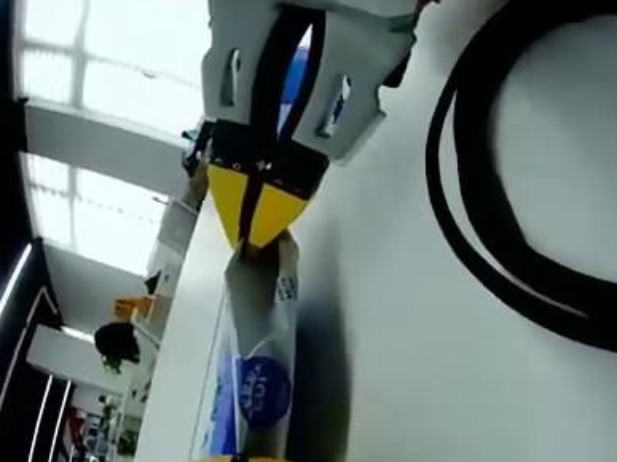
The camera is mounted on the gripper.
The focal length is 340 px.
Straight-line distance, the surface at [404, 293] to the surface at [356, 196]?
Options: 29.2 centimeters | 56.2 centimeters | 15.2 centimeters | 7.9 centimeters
7.9 centimeters
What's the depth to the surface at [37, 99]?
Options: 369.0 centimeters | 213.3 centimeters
213.3 centimeters
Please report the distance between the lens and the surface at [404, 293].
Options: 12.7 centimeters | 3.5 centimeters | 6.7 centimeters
12.7 centimeters
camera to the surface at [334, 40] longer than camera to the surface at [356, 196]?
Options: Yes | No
No
